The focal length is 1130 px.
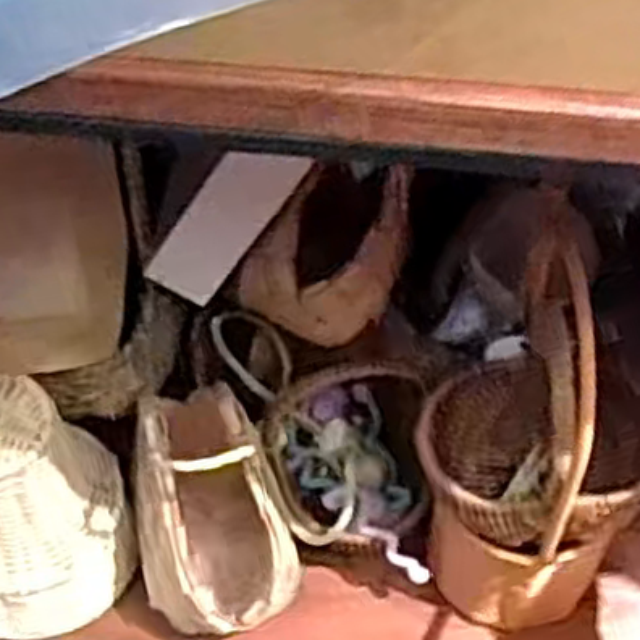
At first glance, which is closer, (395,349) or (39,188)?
(39,188)

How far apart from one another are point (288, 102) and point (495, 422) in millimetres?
407

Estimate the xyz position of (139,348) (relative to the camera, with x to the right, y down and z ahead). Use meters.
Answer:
(-0.123, 0.020, 0.778)

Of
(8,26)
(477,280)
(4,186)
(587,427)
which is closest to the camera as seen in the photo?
(8,26)

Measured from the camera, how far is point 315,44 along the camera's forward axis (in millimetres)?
370

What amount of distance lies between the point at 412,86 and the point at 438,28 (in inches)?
0.79

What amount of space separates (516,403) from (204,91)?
0.412m

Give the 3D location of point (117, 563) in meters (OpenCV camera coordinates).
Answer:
(-0.142, 0.170, 0.778)

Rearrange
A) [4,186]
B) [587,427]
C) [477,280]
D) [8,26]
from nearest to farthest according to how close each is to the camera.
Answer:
[8,26] < [587,427] < [4,186] < [477,280]

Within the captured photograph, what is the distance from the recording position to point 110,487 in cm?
77.8

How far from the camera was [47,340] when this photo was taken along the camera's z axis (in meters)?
0.725

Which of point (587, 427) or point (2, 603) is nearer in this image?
point (587, 427)

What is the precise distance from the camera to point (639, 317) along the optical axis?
0.719 meters

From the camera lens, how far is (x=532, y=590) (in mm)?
730

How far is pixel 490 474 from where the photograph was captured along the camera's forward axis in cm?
74.1

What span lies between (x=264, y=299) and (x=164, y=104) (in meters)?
0.331

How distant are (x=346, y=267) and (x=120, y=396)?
211mm

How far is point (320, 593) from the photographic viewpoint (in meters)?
0.803

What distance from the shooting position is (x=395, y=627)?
2.601 ft

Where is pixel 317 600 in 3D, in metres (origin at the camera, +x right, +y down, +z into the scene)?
(-0.002, 0.203, 0.802)

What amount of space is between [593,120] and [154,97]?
5.68 inches

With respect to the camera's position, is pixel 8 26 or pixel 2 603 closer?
pixel 8 26

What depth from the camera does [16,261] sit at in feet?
2.362
